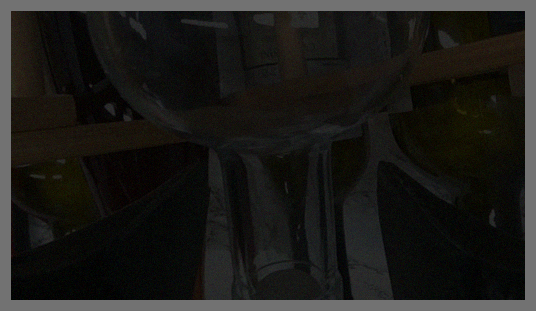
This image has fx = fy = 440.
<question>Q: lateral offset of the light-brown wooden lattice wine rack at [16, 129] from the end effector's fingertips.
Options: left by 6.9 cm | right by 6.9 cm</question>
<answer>left by 6.9 cm</answer>
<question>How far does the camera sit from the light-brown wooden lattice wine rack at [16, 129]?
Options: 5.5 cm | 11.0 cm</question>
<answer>11.0 cm</answer>
